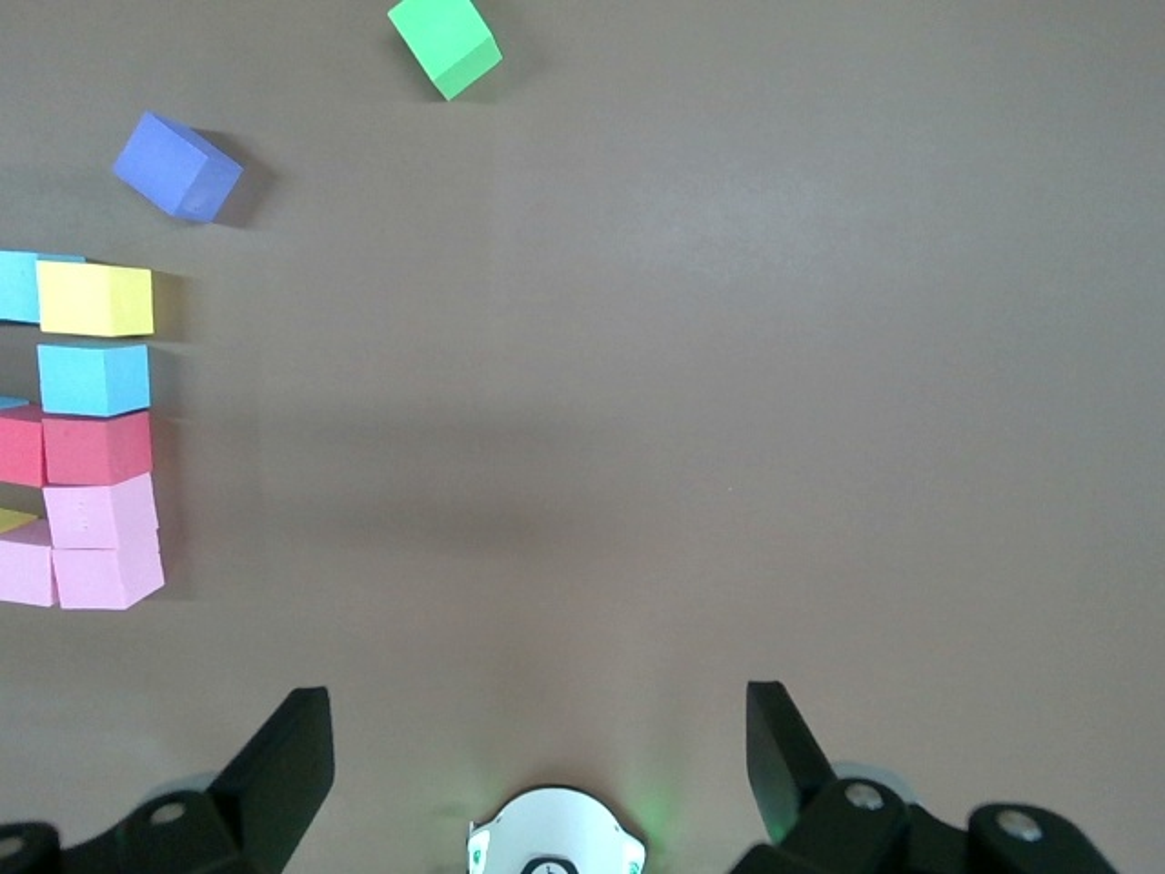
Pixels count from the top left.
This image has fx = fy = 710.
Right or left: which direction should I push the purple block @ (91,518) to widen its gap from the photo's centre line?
Left

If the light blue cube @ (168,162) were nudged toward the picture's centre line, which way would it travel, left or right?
Right

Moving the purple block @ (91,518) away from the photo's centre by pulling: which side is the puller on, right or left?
Left

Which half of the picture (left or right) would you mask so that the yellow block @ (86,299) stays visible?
Right

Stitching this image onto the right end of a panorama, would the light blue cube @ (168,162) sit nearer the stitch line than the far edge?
Yes

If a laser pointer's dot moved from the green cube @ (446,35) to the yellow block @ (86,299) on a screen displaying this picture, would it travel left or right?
Left

